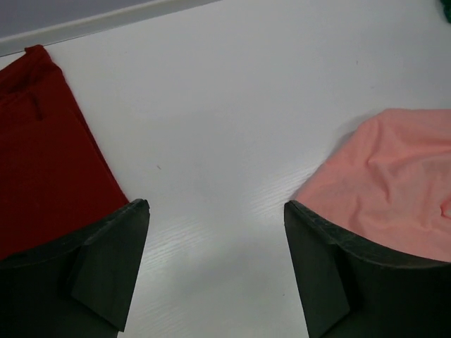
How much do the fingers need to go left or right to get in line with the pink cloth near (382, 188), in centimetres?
21.7 cm to the right

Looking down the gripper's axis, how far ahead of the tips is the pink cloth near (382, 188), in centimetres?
13.4 cm

